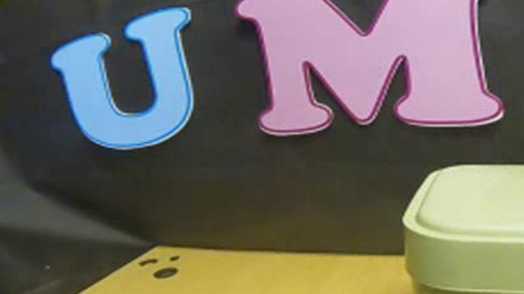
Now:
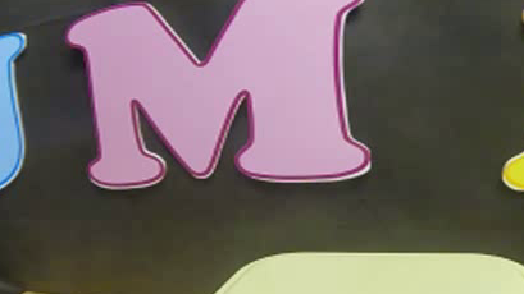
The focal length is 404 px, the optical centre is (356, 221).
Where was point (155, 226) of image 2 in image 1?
[313, 171]
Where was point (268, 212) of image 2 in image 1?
[414, 156]
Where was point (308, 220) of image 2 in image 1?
[449, 162]
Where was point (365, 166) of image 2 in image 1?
[499, 114]
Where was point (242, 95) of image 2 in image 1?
[400, 58]
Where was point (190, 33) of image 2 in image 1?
[352, 10]
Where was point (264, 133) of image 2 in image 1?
[419, 88]
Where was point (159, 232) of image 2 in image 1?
[316, 176]
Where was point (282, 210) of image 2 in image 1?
[426, 153]
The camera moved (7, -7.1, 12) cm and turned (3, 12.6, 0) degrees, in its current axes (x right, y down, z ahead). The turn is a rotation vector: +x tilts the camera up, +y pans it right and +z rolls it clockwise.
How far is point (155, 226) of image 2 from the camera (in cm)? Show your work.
In image 1: (313, 171)
Lens distortion: too large to triangulate
Depth ≈ 53.7 cm
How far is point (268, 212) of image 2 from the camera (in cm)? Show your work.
In image 1: (414, 156)
Lens distortion: too large to triangulate
Depth ≈ 51.5 cm
